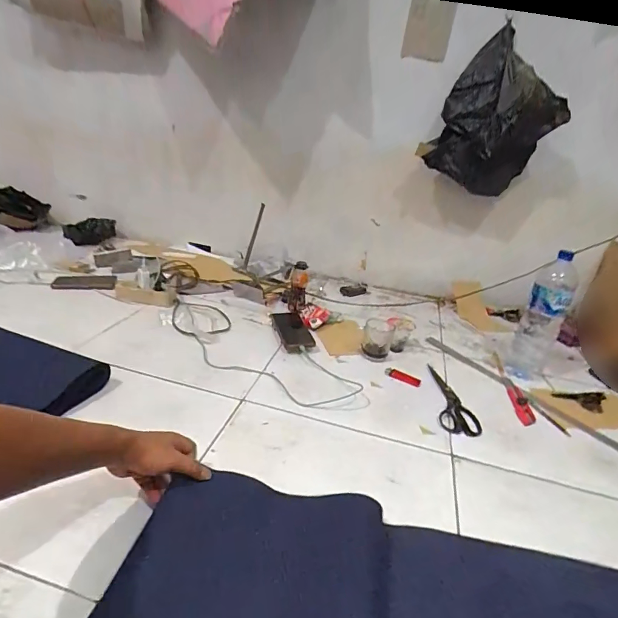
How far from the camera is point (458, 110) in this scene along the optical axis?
1157 millimetres

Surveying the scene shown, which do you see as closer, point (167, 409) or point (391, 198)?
point (167, 409)

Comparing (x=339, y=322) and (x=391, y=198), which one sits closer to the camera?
(x=339, y=322)

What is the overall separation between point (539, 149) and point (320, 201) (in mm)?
677

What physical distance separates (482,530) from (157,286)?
0.966m

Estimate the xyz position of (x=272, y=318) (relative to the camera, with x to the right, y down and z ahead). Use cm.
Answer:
(-9.9, 2.6, 114.0)

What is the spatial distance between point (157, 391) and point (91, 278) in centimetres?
64.0

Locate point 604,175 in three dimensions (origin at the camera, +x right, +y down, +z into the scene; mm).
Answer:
(833, -376, 1174)

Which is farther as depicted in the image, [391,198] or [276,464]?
[391,198]

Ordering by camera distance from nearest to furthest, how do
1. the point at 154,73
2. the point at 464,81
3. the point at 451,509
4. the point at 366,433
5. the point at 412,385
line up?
the point at 451,509 → the point at 366,433 → the point at 412,385 → the point at 464,81 → the point at 154,73

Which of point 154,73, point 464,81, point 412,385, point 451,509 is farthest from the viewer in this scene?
point 154,73

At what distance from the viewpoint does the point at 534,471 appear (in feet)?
2.352

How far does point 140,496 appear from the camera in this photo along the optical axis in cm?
57.1

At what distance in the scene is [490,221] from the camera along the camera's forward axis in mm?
1342

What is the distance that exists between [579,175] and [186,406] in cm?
122.1

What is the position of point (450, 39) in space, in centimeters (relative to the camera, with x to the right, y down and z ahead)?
(38.6, -73.7, 113.8)

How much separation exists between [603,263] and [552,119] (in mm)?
492

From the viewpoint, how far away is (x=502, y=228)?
134.9 cm

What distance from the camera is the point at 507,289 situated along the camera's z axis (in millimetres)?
1328

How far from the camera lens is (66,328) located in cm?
113.6

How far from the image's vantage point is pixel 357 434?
765 mm

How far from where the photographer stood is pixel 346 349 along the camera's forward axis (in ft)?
3.422

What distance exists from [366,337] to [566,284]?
467mm
